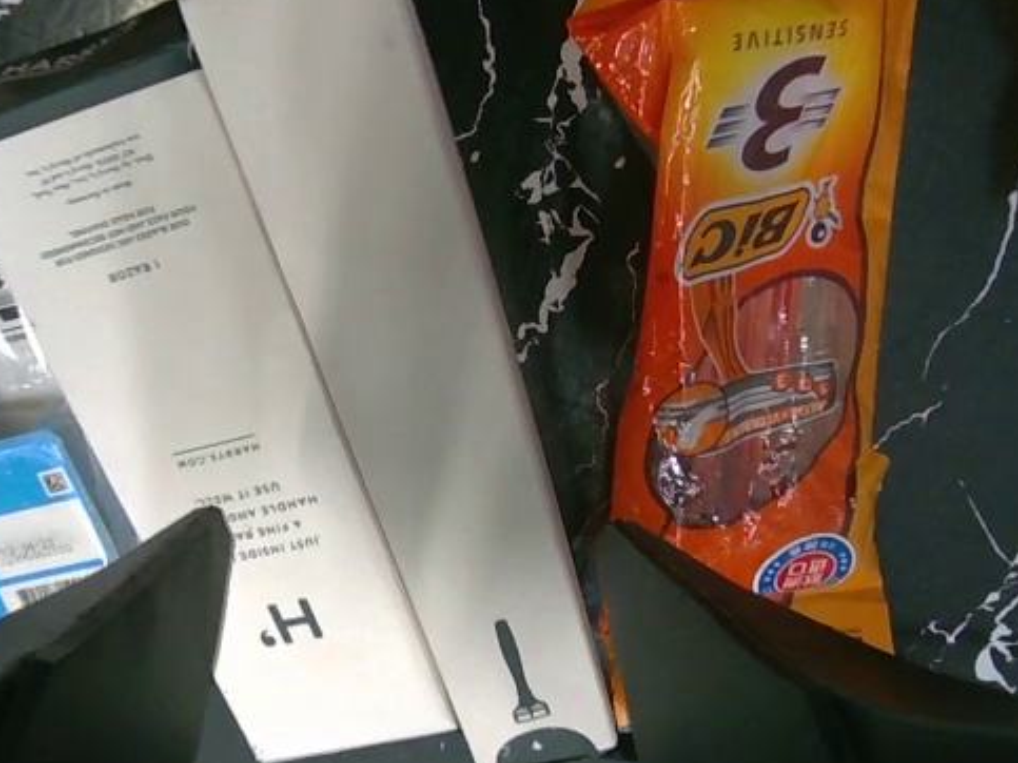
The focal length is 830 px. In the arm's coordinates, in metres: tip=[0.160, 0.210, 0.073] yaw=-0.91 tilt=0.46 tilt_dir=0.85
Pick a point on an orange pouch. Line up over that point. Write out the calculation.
Orange pouch: pixel (751, 45)
Spot straight below the gripper: (410, 513)
Offset right in the image ≈ 0.060 m
Offset up in the image ≈ 0.082 m
Image right, in the arm's axes = (cos(yaw), sin(yaw)) = (cos(-0.91), sin(-0.91)) = (0.614, -0.790)
Image up, in the arm's axes = (-sin(yaw), cos(yaw)) = (0.790, 0.614)
Move = offset right * image right + offset up * image up = 0.060 * (0.614, -0.790) + 0.082 * (0.790, 0.614) = (0.102, 0.003) m
New position = tip + move = (0.160, 0.210) + (0.102, 0.003) = (0.262, 0.213) m
Distance to move = sqrt(0.102^2 + 0.003^2) = 0.102 m
Lined up before moving (within 0.02 m)? 0.102 >= 0.02, so no
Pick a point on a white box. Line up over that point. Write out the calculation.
White box: pixel (306, 34)
Spot straight below the gripper: (410, 513)
Offset right in the image ≈ -0.014 m
Offset up in the image ≈ 0.083 m
Image right, in the arm's axes = (cos(yaw), sin(yaw)) = (cos(-0.91), sin(-0.91)) = (0.614, -0.790)
Image up, in the arm's axes = (-sin(yaw), cos(yaw)) = (0.790, 0.614)
Move = offset right * image right + offset up * image up = -0.014 * (0.614, -0.790) + 0.083 * (0.790, 0.614) = (0.057, 0.062) m
New position = tip + move = (0.160, 0.210) + (0.057, 0.062) = (0.217, 0.272) m
Distance to move = sqrt(0.057^2 + 0.062^2) = 0.084 m
Lined up before moving (within 0.02 m)? 0.084 >= 0.02, so no
